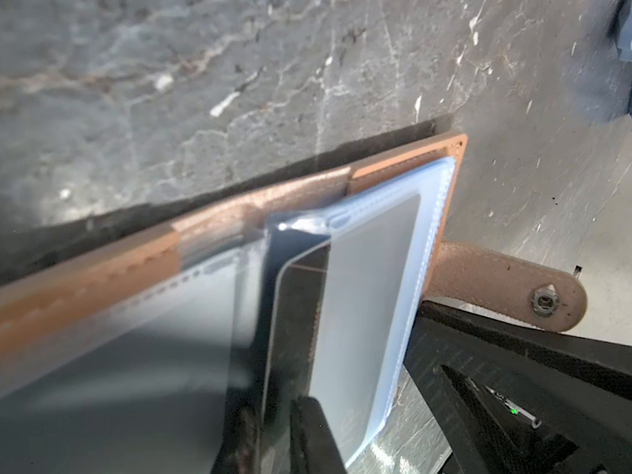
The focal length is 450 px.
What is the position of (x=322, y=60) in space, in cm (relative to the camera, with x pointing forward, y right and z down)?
(8.3, 0.1, -3.2)

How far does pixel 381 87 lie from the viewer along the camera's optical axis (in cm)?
10.3

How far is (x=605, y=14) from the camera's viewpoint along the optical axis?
243 mm

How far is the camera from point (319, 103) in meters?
0.09

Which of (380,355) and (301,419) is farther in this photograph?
(380,355)

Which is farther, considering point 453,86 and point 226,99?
point 453,86

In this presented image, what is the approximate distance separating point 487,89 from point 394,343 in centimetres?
8.6

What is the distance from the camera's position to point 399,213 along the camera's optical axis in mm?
115

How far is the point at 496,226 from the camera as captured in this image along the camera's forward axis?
0.23 meters

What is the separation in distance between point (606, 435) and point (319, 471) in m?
0.09

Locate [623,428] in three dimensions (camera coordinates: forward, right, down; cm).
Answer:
(13.2, 8.0, 4.6)

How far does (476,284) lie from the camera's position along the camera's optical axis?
0.17 m

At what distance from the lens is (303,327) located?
0.10 metres

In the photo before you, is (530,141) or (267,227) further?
(530,141)

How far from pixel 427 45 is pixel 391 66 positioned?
0.052ft

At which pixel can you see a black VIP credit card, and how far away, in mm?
(293, 322), 95 mm

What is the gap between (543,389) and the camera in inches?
5.52

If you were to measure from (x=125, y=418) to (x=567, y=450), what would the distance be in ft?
0.50
